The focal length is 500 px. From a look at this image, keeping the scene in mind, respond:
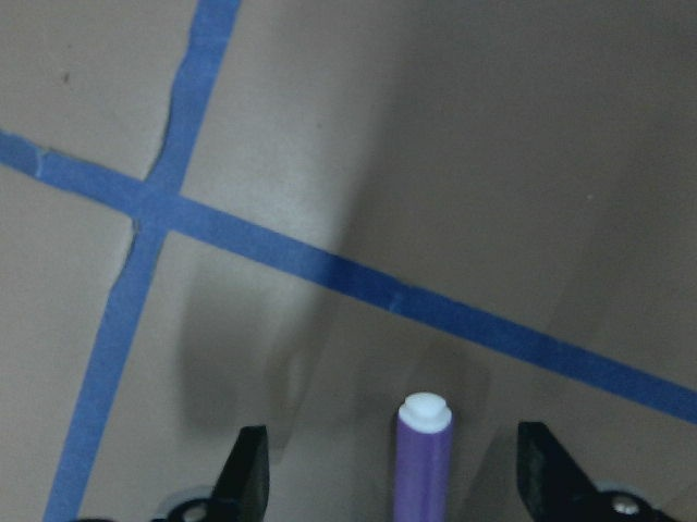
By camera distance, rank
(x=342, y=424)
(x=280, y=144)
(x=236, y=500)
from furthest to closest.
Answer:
(x=342, y=424) → (x=280, y=144) → (x=236, y=500)

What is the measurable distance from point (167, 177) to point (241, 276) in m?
0.033

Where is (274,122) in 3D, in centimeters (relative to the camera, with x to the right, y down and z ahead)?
(-2.0, -3.7, 13.2)

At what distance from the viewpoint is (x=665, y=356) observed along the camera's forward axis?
0.151m

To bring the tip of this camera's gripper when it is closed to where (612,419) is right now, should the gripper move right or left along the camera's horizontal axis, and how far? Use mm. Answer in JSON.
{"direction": "right", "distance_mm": 68}

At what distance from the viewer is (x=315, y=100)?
0.430 ft

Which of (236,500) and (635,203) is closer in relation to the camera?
(236,500)

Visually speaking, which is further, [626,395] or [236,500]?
[626,395]

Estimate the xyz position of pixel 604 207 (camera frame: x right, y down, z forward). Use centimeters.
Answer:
(7.0, -1.5, 13.9)

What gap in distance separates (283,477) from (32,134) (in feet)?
0.399

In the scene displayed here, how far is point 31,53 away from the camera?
0.417 feet

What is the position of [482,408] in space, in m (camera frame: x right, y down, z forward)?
(0.040, 0.045, 0.155)

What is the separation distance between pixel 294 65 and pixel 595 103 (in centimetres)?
7.9

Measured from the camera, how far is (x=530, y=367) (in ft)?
0.498

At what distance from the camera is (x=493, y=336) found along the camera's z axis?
149 millimetres

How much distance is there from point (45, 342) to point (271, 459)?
7.5 centimetres

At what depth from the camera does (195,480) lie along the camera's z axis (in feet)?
0.519

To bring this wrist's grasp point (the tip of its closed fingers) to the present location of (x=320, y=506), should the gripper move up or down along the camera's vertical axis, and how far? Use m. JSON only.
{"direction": "down", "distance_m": 0.020}

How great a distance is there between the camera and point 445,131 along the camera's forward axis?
0.440ft

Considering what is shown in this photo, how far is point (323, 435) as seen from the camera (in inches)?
6.14

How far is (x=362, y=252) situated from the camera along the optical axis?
14.2cm

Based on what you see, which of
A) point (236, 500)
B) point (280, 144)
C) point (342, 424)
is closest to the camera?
point (236, 500)

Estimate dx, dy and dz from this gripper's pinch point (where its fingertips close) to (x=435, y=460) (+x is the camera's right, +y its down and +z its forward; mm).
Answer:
(12, 1, -10)

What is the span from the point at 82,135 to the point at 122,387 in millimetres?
73

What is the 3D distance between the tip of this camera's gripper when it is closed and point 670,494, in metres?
0.093

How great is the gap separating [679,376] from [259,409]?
0.127m
